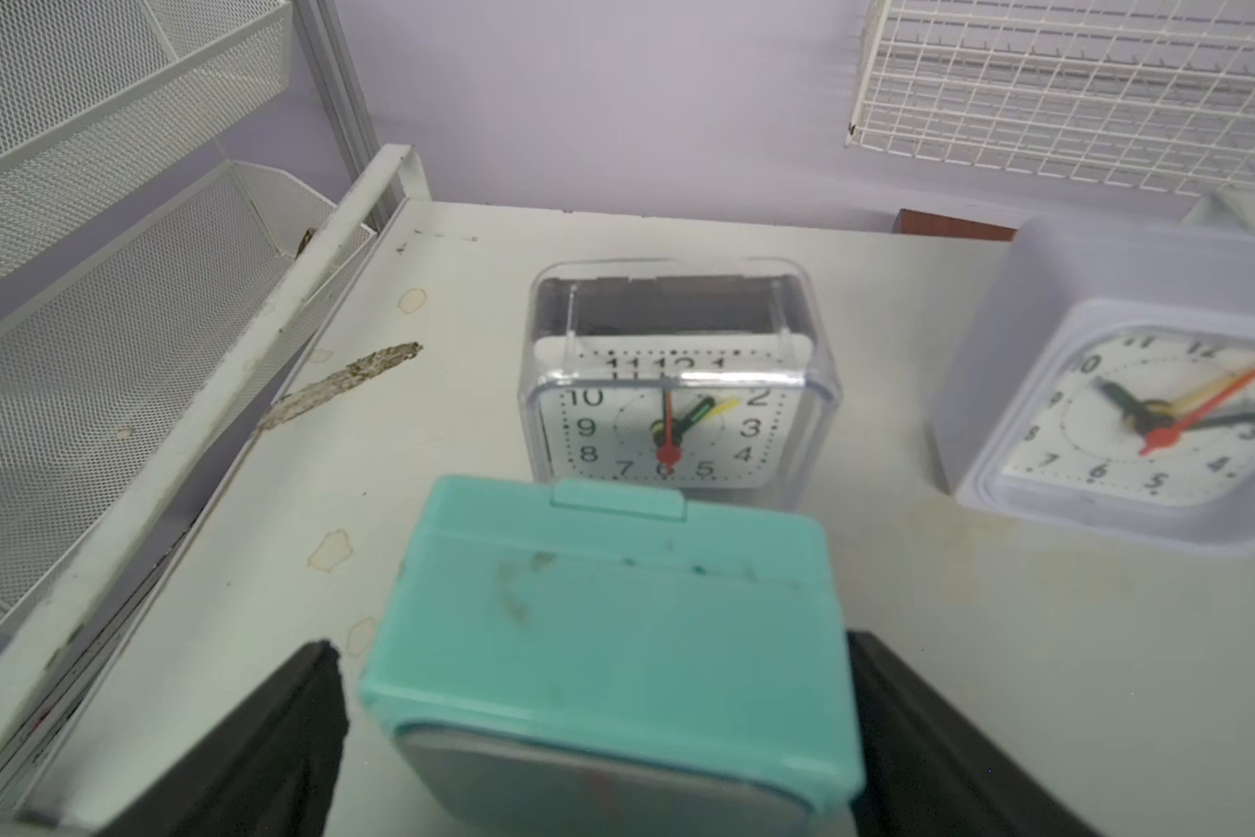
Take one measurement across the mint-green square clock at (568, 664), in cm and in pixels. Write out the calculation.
Physical span ≈ 5.8 cm
Endpoints: (374, 641), (855, 700)
Span in the image = sqrt((855 - 374)^2 + (700 - 641)^2) = 485 px
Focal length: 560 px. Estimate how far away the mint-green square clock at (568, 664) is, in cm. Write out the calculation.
Depth = focal length * physical span / span in the image = 560 * 5.8 / 485 = 6.7 cm
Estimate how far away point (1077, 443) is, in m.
0.12
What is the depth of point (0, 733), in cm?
9.9
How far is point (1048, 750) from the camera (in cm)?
10.9
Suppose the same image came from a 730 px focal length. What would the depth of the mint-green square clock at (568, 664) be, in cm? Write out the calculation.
Depth = focal length * physical span / span in the image = 730 * 5.8 / 485 = 8.7 cm
